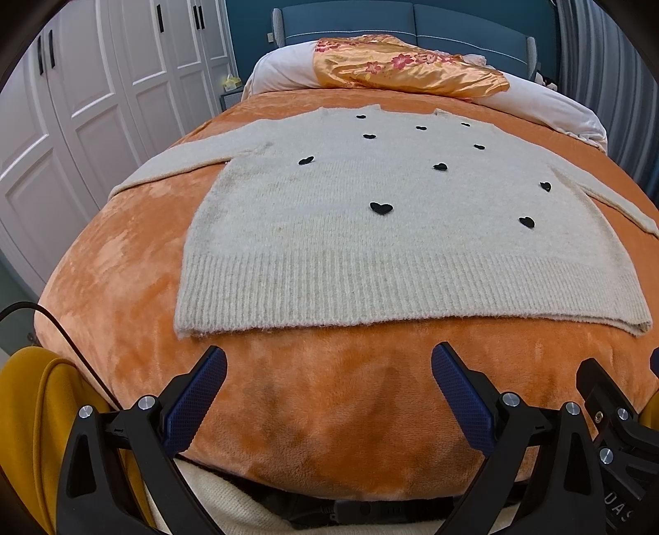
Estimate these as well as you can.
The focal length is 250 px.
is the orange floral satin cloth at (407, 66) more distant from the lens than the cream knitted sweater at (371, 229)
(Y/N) Y
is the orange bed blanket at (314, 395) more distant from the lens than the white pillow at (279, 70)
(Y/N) N
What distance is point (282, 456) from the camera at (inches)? Around 4.2 in
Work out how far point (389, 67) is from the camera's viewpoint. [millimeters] Around 677 mm
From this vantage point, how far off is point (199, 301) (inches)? Around 6.3 in
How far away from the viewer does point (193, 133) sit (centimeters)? Around 50.6 cm
